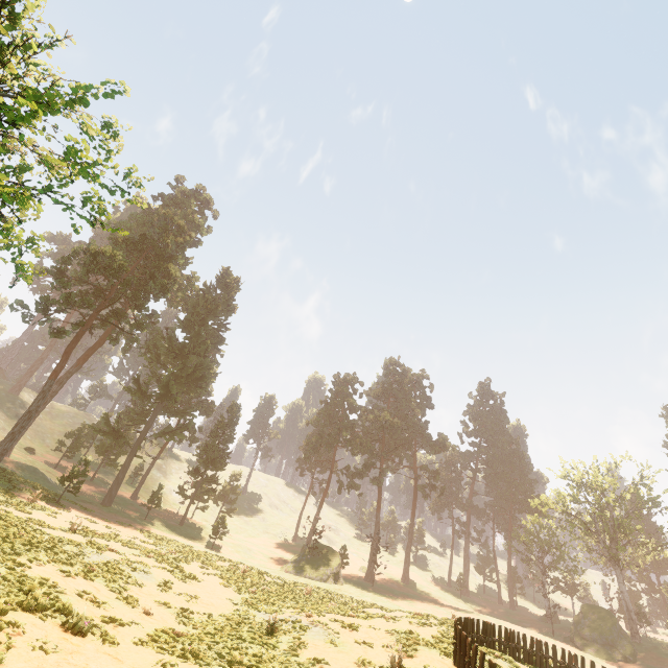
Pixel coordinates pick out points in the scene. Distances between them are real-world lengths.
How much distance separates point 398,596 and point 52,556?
3977 centimetres

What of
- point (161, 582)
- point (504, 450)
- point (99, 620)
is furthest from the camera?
point (504, 450)

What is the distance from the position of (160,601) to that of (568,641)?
176 feet

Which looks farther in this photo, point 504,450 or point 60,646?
point 504,450

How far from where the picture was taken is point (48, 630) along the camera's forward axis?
330 inches

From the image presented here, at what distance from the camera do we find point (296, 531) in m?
61.8

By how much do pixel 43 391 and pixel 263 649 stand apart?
27.6 metres

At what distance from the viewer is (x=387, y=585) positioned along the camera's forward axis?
49.3m

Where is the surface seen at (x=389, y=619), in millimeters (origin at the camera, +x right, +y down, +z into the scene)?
(2907, 14864, 17391)

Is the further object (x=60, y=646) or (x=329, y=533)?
(x=329, y=533)

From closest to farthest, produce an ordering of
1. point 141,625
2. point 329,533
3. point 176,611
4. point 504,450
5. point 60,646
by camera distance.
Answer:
point 60,646 → point 141,625 → point 176,611 → point 504,450 → point 329,533

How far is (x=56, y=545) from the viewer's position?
14.9m

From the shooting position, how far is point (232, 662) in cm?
1030

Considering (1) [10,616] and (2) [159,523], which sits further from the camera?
(2) [159,523]

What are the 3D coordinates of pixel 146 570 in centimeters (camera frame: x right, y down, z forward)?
(-974, 1229, 1736)

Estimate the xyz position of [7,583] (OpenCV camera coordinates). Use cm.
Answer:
(-955, 732, 978)

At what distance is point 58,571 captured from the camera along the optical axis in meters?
12.8

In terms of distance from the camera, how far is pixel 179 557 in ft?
75.9

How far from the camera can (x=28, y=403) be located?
63156mm

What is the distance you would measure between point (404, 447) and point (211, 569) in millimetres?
43006

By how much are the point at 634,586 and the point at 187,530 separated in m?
82.5

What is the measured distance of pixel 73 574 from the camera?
13.2 metres

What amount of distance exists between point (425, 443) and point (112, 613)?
5491cm
